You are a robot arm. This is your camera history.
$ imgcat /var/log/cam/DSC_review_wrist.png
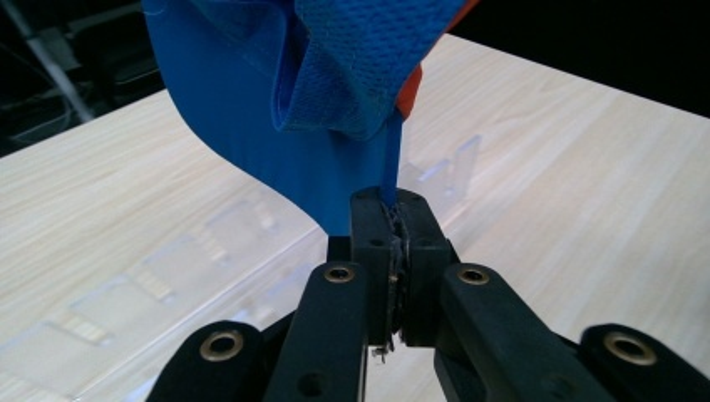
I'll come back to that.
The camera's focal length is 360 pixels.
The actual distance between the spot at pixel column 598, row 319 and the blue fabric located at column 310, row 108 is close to 23.4 cm.
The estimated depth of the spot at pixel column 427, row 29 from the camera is 7.0 cm.
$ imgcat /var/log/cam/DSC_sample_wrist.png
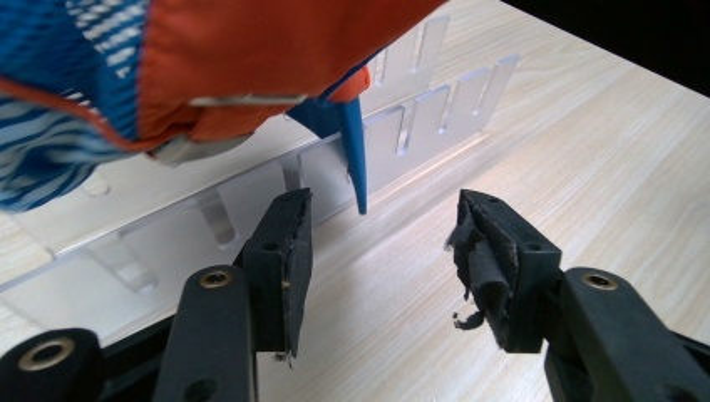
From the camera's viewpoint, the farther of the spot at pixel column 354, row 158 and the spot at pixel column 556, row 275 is the spot at pixel column 354, row 158.
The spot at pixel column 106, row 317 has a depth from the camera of 15.3 cm.
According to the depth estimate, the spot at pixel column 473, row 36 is 40.9 cm from the camera.
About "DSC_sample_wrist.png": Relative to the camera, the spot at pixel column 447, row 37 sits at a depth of 39.9 cm.
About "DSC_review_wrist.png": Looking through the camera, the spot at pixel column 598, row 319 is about 22.9 cm away.
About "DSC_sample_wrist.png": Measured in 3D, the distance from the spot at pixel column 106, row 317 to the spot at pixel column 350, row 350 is 10.9 cm.
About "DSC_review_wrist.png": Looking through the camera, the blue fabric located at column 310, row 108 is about 10.0 cm away.
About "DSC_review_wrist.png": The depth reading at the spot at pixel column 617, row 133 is 34.9 cm.
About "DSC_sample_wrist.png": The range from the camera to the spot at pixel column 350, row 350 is 17.6 cm.
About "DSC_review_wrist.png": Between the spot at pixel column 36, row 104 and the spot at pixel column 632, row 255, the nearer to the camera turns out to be the spot at pixel column 632, row 255.
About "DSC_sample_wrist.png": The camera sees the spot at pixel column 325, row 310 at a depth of 18.8 cm.
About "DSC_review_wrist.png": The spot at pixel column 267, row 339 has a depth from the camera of 6.5 cm.
